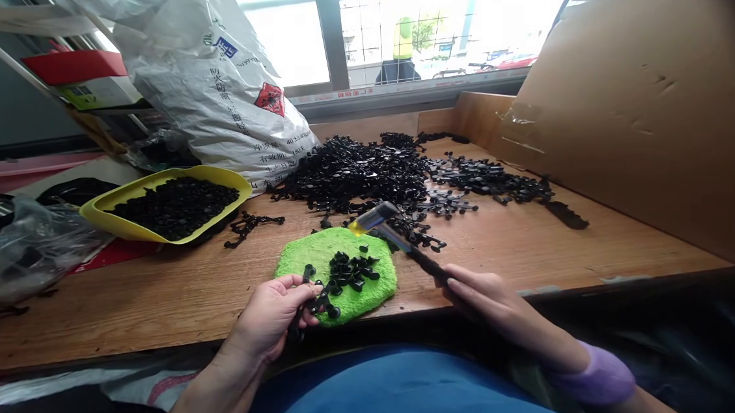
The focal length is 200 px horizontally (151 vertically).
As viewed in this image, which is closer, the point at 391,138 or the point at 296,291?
the point at 296,291

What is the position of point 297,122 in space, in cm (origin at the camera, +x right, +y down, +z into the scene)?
(-20.1, -31.8, 54.4)

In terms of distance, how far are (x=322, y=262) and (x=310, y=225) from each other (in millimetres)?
144

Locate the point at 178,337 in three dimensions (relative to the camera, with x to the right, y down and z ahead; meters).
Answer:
(-0.260, 0.238, 0.263)

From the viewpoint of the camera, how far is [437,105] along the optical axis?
826 mm

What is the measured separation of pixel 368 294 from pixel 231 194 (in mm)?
446

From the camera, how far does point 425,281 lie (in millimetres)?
326

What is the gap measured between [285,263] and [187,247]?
10.53 inches

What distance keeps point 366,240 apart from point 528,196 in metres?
0.360

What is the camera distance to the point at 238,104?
419mm

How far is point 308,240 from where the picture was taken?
0.368 m

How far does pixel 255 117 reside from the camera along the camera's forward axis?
0.441 metres

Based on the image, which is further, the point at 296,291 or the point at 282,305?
the point at 296,291

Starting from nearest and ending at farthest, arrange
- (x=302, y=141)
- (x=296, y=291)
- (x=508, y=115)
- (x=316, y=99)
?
(x=296, y=291) < (x=302, y=141) < (x=508, y=115) < (x=316, y=99)

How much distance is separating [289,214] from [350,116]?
2.364ft

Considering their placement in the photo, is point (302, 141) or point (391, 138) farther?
point (391, 138)

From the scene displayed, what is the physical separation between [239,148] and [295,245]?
0.350 m

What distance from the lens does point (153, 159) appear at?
1.915 feet

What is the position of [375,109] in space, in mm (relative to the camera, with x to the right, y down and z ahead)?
(28, -538, 832)

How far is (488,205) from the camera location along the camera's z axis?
0.480m

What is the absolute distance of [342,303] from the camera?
271mm

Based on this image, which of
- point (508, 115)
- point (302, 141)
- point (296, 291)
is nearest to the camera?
point (296, 291)

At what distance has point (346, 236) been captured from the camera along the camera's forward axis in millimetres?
371
